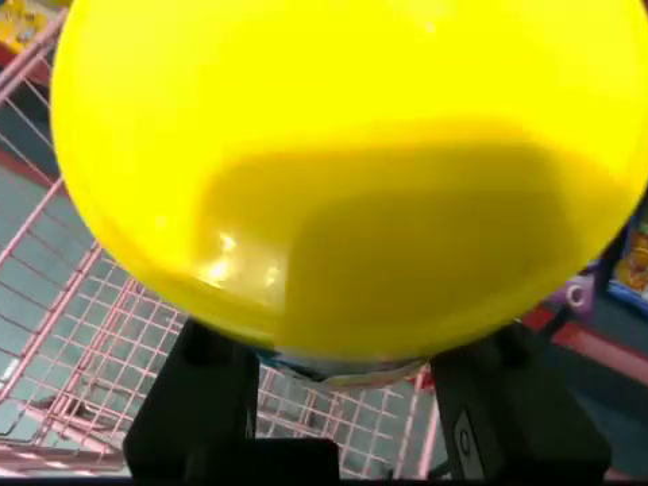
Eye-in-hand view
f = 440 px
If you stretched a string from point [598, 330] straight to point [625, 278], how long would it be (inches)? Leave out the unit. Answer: 3.4
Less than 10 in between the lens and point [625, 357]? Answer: No
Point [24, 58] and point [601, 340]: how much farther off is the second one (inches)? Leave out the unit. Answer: 9.1
